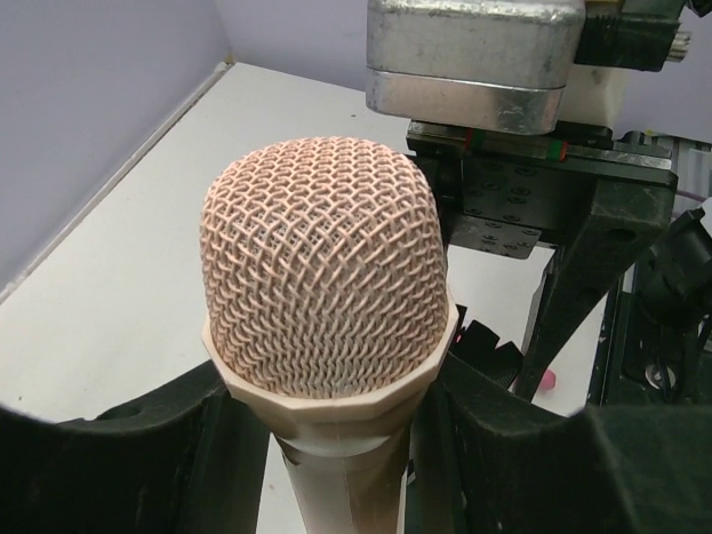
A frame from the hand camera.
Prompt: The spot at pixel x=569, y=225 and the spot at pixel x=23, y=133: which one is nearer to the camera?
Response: The spot at pixel x=569, y=225 is the nearer one.

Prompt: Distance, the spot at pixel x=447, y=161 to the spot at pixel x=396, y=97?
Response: They're about 6.0 cm apart.

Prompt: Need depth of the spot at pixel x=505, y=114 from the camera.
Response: Estimated at 9.3 cm.

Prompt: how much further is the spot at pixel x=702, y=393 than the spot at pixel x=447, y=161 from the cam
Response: My estimate is 30.4 cm.

